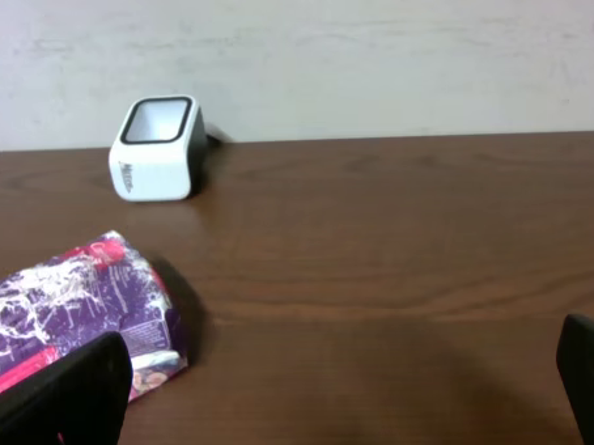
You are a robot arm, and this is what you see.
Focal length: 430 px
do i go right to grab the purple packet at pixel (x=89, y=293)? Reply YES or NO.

NO.

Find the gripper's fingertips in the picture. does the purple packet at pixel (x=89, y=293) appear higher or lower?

In the picture, the purple packet at pixel (x=89, y=293) appears higher than the gripper's fingertips.

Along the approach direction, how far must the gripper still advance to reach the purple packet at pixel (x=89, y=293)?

Close to 5.4 in.

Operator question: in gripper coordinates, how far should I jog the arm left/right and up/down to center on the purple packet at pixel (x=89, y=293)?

Move 5.8 in to the left and 3.2 in down.

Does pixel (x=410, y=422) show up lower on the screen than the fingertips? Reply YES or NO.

YES.

